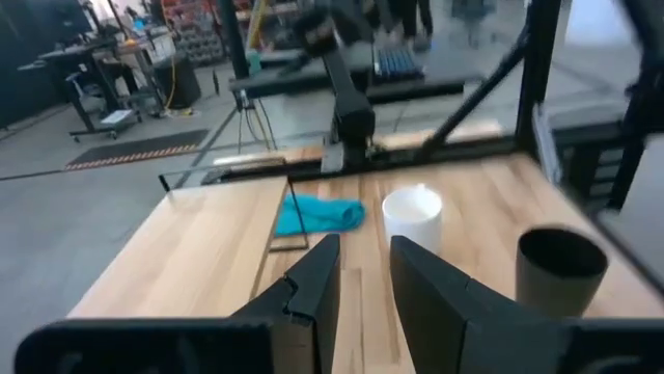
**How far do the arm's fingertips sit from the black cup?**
About 355 mm straight-line.

